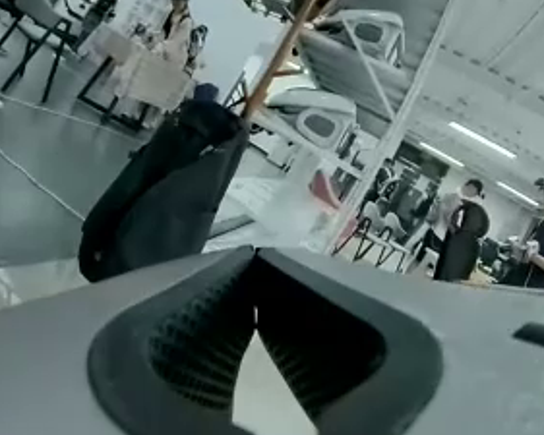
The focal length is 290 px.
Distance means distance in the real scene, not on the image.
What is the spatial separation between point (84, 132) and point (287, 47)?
5.626 ft

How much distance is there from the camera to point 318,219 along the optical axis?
48.39 inches

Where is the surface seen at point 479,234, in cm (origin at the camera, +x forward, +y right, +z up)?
(130.8, 97.4, -14.4)

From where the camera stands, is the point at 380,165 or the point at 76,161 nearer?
the point at 380,165

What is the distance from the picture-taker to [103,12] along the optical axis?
3.51 metres

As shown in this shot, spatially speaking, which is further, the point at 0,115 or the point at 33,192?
the point at 0,115

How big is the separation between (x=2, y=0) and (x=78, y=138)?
4.616 feet

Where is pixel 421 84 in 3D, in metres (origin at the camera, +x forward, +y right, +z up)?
(0.923, 0.554, 0.443)

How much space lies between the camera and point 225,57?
4096mm

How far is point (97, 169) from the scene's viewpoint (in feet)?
4.93

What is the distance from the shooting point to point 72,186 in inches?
47.67

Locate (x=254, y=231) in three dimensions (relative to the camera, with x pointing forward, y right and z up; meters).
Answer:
(2.558, -0.145, -0.118)

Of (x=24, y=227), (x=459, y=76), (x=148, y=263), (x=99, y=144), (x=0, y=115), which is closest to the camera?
(x=148, y=263)

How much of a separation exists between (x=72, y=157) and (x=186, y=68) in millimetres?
1690

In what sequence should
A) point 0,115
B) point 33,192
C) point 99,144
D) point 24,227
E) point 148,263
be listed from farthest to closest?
point 99,144
point 0,115
point 33,192
point 24,227
point 148,263

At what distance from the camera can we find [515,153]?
3.83 m

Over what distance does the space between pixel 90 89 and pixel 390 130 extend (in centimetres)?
279.9

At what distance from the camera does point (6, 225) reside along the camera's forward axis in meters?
0.78

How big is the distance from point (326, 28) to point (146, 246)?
1.10 m

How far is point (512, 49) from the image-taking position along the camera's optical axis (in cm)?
214.6

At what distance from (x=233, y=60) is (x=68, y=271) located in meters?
4.20

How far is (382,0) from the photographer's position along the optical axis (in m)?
1.11
